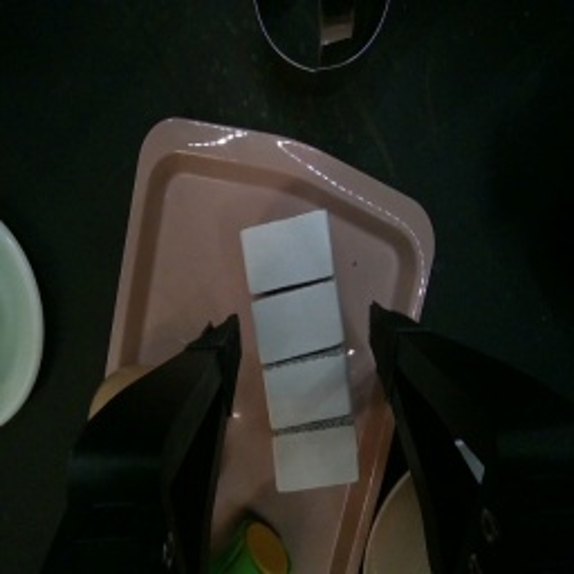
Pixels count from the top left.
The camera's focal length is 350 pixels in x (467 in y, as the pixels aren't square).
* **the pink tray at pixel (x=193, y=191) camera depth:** 177 millimeters
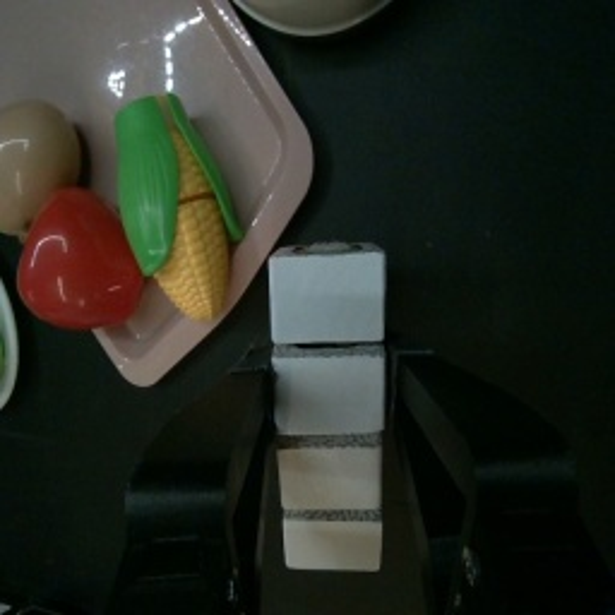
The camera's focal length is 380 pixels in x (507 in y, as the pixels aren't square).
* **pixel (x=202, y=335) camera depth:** 196 millimeters
